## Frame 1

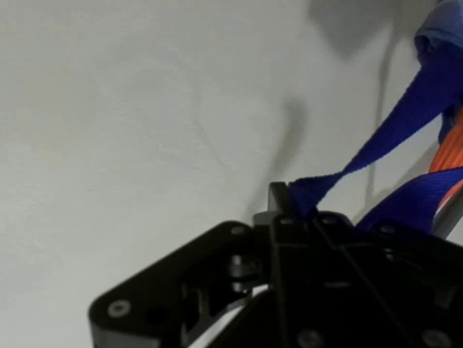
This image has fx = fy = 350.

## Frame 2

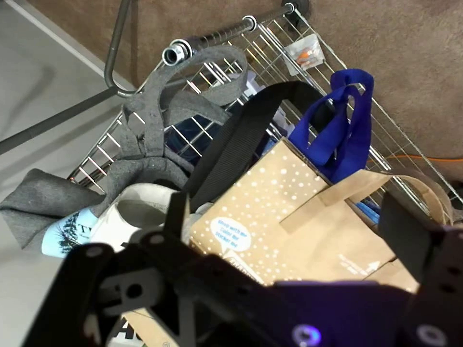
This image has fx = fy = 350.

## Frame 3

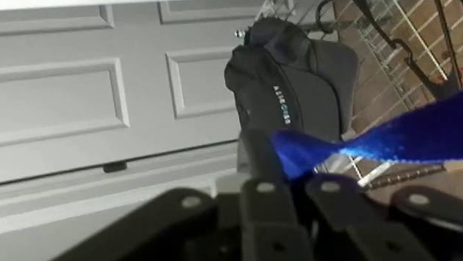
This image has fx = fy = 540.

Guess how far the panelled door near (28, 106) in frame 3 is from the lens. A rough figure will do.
Approximately 161 cm

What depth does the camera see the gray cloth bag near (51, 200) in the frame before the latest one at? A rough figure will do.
Approximately 52 cm

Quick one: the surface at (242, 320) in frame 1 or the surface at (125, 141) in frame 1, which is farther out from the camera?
The surface at (125, 141) in frame 1

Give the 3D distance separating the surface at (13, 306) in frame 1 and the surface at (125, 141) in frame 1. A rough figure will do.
Approximately 23 cm

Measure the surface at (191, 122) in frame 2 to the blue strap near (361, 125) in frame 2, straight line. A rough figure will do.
Approximately 22 cm

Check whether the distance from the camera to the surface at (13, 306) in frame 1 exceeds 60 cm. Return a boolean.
False

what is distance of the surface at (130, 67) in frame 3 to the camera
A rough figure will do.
Approximately 180 cm

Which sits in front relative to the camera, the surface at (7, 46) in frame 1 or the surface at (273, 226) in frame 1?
The surface at (273, 226) in frame 1

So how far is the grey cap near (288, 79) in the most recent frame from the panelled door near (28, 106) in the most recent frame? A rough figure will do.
Approximately 100 cm

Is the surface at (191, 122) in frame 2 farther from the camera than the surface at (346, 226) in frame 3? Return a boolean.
True

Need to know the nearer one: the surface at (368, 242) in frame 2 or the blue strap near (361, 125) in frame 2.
The surface at (368, 242) in frame 2

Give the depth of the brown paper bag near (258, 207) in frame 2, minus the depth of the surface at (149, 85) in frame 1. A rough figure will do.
-10 cm

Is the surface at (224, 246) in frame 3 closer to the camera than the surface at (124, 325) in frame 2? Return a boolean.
True

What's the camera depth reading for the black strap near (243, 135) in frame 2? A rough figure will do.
Approximately 40 cm

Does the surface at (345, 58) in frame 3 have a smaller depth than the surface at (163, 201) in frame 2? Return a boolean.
False

